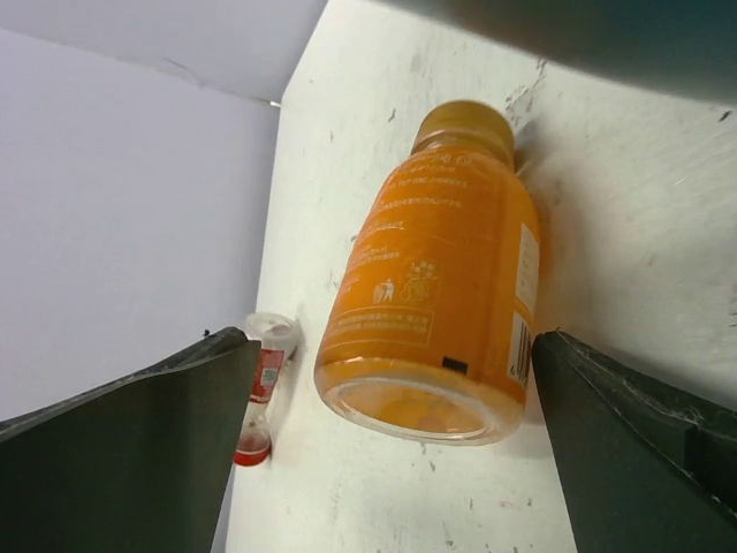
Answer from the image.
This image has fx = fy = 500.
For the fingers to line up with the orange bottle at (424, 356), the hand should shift 0.8 centimetres right.
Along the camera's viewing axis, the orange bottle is 12.4 centimetres out.
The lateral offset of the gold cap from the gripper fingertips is 2.5 centimetres right.
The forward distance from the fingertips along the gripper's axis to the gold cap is 7.9 centimetres.
